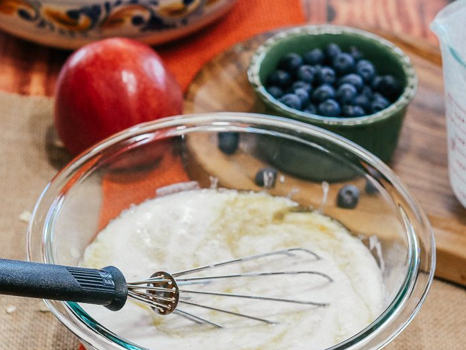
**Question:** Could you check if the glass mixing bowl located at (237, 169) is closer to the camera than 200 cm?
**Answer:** yep

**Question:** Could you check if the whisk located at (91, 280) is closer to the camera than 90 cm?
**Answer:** yep

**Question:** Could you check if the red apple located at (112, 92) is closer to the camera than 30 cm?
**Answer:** nope

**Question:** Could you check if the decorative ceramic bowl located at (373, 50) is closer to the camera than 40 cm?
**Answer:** nope

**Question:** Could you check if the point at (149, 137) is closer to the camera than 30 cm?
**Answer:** nope

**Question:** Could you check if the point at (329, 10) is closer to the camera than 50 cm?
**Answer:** nope

